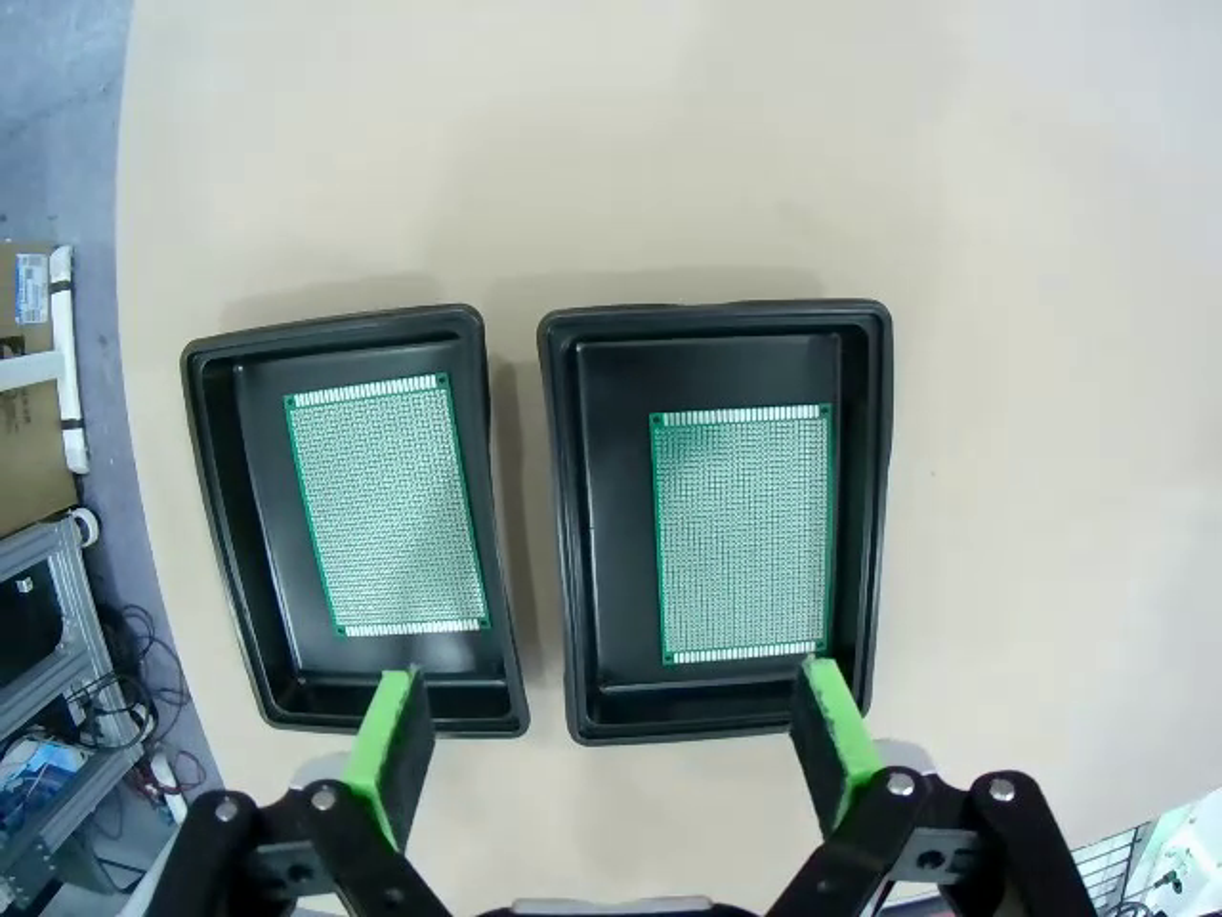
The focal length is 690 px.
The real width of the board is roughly 8.1 centimeters.
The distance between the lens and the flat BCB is 29.9 centimeters.
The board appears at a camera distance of 30.3 centimeters.
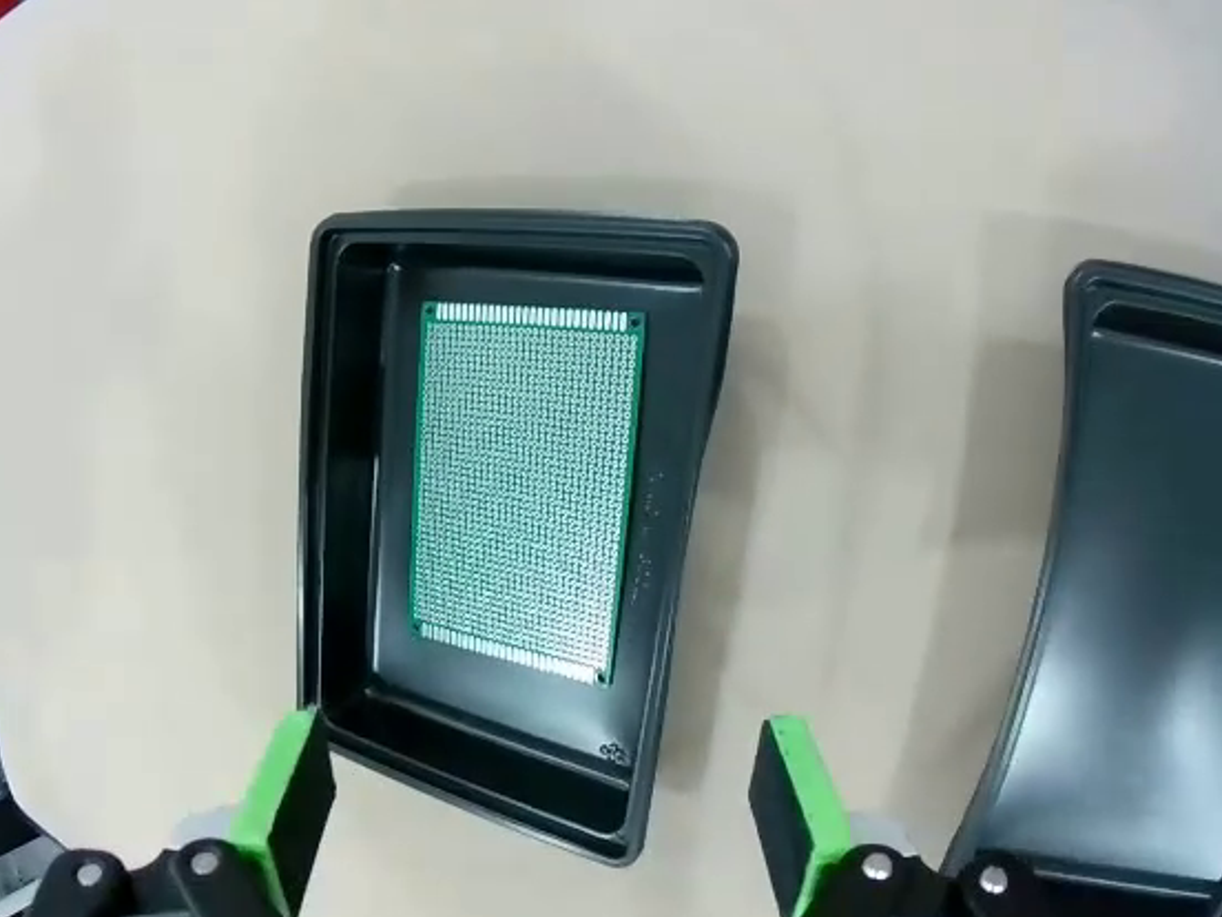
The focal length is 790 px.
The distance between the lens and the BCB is 25.9 centimeters.
